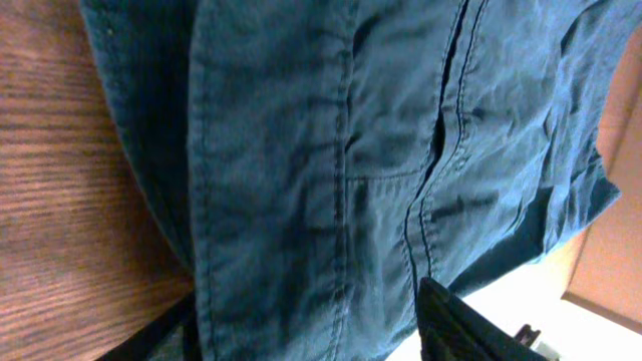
### Which is further off, the spot at (590, 207) or the spot at (472, 136)?
Looks like the spot at (590, 207).

### i need the depth for the spot at (327, 309)
Give it in centimeters.
Roughly 9.3 cm.

### Need depth of the spot at (294, 122) from the camera. Give it in centimeters.
I'd say 8.5 cm.

### Range to the spot at (286, 255) in centimeters?
I'd estimate 8.8 cm.

### Guess how far the spot at (291, 183) is from the lens. Give it in centimeters.
8.7 cm or so.

### So how far away from us is the spot at (45, 207) in this picture in centimeters?
I'd estimate 6.8 cm.

